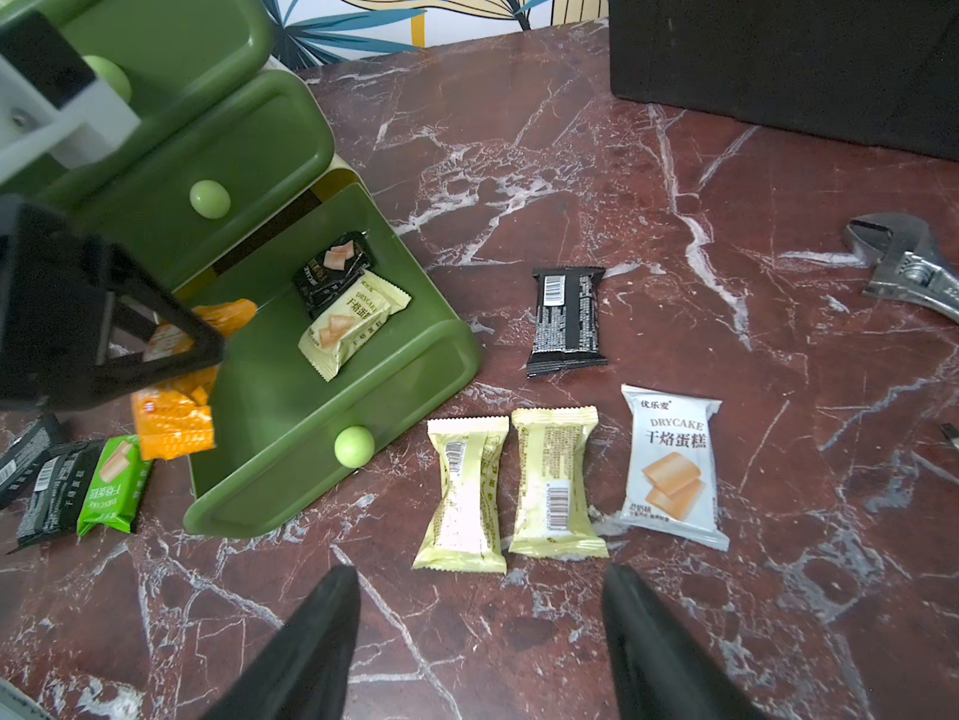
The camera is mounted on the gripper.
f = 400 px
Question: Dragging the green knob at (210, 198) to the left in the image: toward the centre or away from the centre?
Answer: Away from the centre.

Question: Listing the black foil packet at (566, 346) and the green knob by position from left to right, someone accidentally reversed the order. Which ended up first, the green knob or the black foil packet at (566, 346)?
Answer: The black foil packet.

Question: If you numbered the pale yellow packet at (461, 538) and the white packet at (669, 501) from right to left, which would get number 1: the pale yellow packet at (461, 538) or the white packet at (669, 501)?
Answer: The white packet.

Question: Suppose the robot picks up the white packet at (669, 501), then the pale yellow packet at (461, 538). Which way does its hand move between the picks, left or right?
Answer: Left.

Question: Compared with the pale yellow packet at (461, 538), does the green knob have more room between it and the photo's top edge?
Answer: No.

